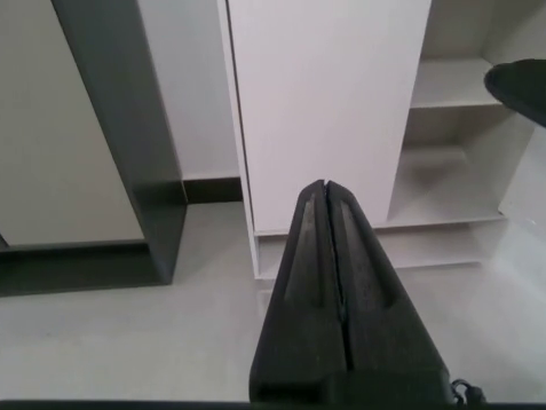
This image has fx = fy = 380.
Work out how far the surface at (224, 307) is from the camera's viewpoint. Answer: Its depth is about 66.2cm.
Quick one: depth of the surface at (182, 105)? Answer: Approximately 73.6cm.
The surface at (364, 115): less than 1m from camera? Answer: Yes
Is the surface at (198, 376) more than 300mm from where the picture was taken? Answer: Yes
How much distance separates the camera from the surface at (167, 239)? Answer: About 70.8cm from the camera.
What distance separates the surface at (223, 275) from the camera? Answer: I'd estimate 71.4cm.
